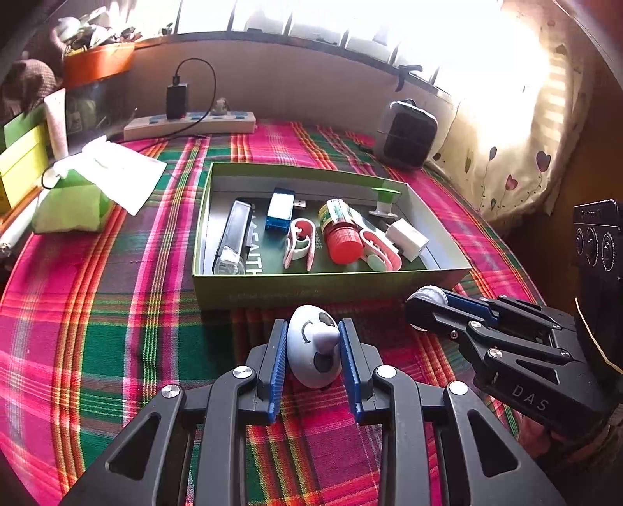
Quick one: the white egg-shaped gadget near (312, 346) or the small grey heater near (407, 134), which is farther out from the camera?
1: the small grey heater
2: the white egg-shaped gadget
1: the small grey heater
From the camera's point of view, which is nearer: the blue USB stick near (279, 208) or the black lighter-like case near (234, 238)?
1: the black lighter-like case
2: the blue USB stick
1: the black lighter-like case
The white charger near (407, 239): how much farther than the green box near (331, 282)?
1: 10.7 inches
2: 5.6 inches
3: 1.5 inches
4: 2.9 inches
4: 2.9 inches
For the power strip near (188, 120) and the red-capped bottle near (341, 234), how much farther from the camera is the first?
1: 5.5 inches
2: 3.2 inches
1: 5.5 inches
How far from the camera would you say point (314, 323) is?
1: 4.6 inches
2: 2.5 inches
1: 4.6 inches
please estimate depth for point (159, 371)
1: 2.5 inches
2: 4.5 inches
2: 4.5 inches
